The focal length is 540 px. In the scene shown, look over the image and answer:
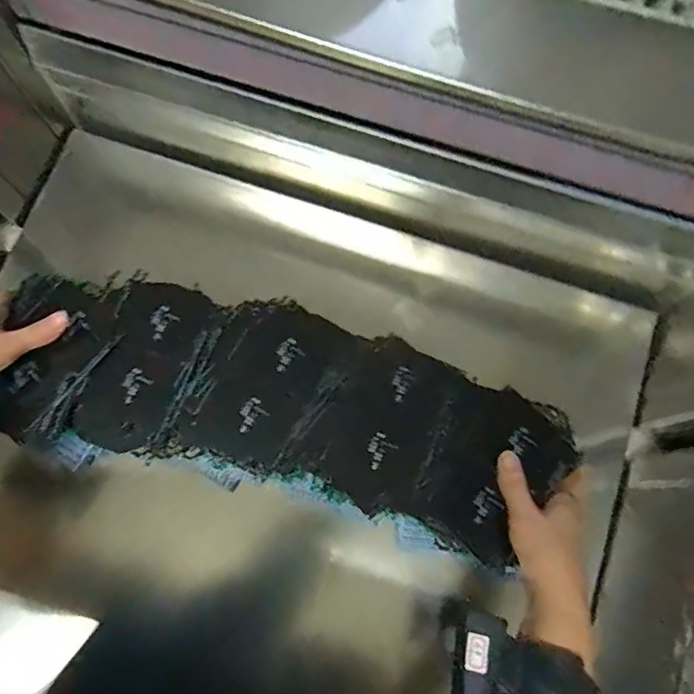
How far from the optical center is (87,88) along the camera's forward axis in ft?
1.93

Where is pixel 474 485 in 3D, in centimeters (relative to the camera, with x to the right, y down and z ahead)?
(10.9, 11.9, 45.9)

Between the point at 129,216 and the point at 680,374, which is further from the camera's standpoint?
the point at 129,216

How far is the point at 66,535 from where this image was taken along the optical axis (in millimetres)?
635

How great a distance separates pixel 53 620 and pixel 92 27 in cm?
57.9

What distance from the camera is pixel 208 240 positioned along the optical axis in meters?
0.78

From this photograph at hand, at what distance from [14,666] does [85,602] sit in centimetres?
15.1

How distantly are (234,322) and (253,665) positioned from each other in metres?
0.44

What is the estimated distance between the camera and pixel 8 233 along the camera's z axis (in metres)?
0.58

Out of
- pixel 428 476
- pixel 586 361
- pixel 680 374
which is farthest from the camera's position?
pixel 586 361

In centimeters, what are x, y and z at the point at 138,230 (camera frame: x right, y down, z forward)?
(-29.1, -16.1, 75.4)

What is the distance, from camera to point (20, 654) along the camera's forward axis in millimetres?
497

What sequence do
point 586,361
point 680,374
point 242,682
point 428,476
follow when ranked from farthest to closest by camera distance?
1. point 586,361
2. point 242,682
3. point 680,374
4. point 428,476

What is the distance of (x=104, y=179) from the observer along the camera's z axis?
0.69 metres

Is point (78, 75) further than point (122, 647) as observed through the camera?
No

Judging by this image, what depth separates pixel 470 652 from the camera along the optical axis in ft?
1.26

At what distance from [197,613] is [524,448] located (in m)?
0.49

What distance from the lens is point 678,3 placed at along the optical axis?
517 mm

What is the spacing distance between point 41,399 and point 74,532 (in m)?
0.24

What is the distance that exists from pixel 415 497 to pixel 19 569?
1.619 feet

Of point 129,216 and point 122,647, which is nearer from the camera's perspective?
point 122,647

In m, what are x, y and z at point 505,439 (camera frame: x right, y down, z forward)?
(0.137, 0.081, 0.468)

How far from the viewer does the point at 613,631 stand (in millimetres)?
505
